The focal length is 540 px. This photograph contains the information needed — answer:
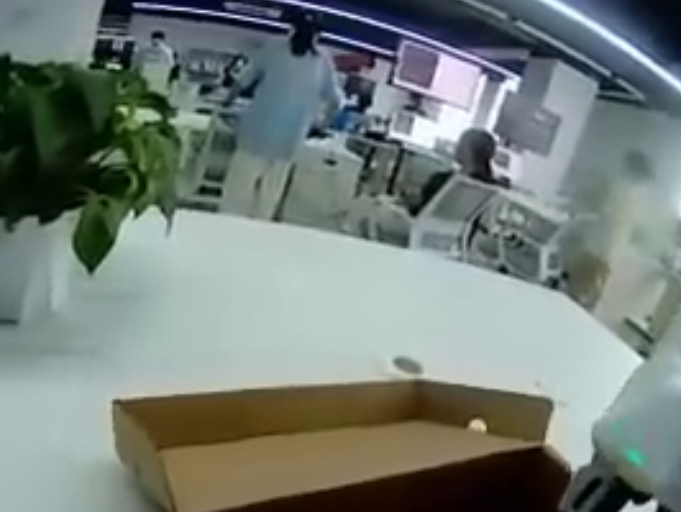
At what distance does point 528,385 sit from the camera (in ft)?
2.32

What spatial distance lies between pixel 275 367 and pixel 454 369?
24.8 cm

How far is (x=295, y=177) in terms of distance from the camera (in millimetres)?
3027

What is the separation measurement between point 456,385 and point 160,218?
2.348 feet

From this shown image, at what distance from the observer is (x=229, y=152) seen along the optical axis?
2916 mm

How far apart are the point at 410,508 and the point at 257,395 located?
0.15 meters

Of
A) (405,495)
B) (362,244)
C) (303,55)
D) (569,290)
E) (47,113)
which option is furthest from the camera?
(569,290)

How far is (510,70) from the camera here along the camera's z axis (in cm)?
571.9

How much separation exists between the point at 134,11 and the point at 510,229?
5.27 metres

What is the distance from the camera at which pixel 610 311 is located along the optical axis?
336.5cm

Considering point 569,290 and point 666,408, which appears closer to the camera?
point 666,408

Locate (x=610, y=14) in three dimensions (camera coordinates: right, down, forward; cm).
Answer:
(209.7, -218.9, 376.0)

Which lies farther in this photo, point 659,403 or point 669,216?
point 669,216

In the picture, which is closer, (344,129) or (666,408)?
(666,408)

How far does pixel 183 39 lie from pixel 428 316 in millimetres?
6538

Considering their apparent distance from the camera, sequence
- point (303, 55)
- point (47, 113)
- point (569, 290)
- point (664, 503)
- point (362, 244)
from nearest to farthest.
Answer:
point (664, 503)
point (47, 113)
point (362, 244)
point (303, 55)
point (569, 290)

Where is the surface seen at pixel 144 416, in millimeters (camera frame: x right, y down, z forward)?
(-141, 108, 356)

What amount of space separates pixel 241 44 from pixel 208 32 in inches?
17.93

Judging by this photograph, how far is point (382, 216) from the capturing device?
2911mm

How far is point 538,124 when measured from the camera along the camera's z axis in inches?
138.19

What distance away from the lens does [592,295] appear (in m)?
3.21

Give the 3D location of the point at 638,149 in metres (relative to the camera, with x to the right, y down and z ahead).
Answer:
(3.003, -1.334, 4.986)

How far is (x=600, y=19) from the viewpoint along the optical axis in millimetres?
3780
